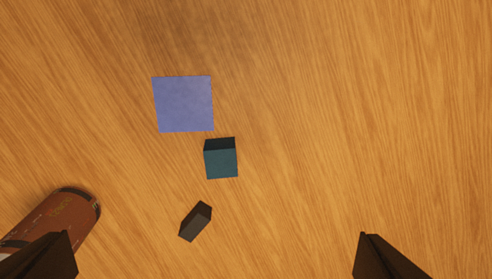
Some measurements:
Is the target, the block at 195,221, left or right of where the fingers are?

Left

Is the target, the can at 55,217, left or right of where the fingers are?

Left

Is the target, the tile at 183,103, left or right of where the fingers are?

Left

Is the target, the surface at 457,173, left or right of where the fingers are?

Right

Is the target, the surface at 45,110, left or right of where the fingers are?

Left

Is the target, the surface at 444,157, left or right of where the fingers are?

Right

